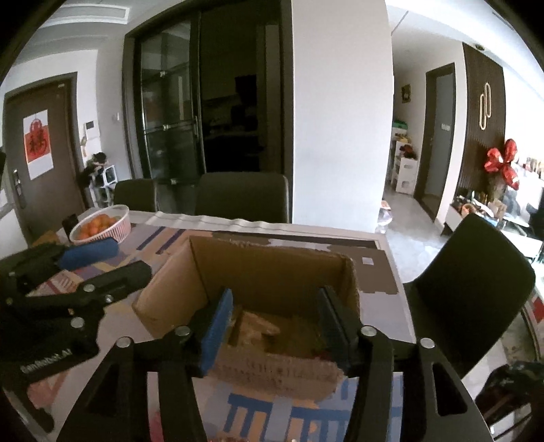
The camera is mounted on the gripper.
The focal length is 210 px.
Prompt: how far is it the surface at (231, 56) to the surface at (335, 191)
Measure in meters. Return JSON.
Response: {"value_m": 1.30}

Prompt: How far from the camera would you say the surface at (112, 155) is, in meters? Return JSON.
Response: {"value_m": 1.59}

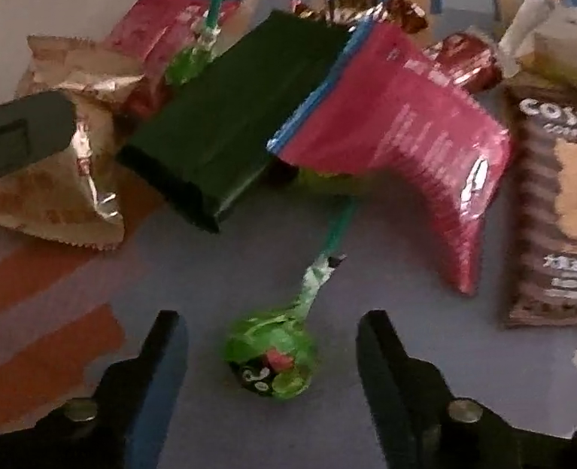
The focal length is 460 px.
Prompt: how far is it the surface at (77, 436) to the surface at (195, 364)
Measure in meters. Return JSON.
Response: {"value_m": 0.07}

Prompt: How far from the camera would you say the surface at (504, 321) is, in meters? Return JSON.
Response: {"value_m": 0.13}

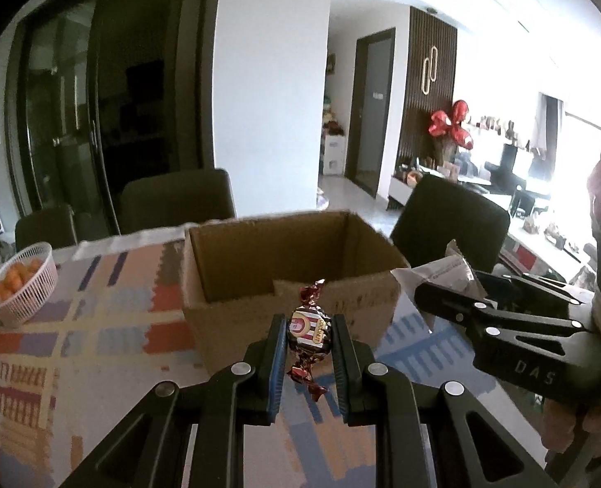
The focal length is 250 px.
Prompt: how far is it the surface at (399, 113) to the surface at (353, 209)
Measure in meters. Return JSON.
Response: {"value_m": 1.15}

Prompt: How far from the camera would you say the surface at (265, 445) is, in meters? Return JSON.
Response: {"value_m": 0.21}

